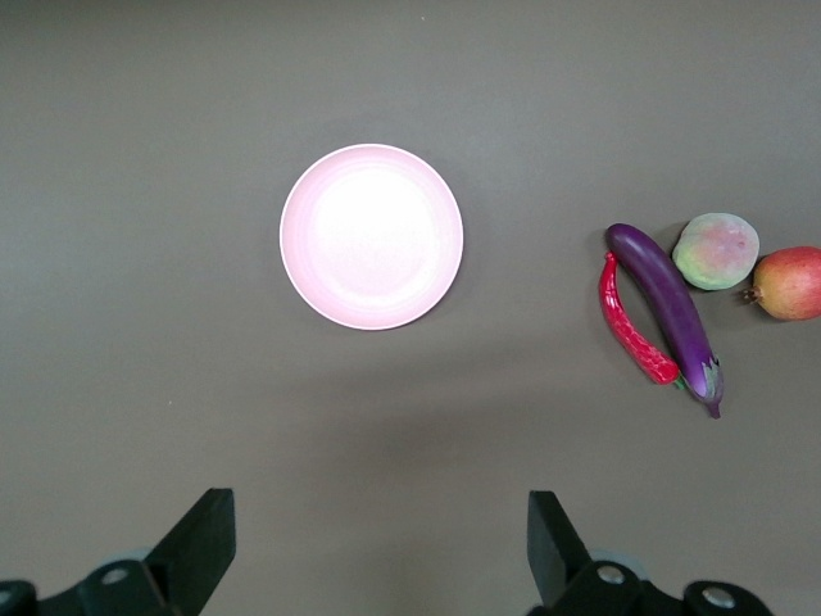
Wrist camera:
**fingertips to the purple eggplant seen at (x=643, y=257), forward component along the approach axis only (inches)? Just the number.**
14.2

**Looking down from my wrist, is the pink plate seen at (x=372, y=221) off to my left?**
yes

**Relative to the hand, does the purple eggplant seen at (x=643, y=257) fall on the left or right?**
right

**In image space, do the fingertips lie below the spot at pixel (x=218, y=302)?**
yes

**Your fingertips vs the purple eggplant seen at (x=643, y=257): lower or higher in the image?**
lower

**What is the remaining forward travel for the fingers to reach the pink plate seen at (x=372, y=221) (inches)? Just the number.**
15.4

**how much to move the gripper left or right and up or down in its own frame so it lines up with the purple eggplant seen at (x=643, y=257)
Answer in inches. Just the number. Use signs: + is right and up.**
9.8, 3.5

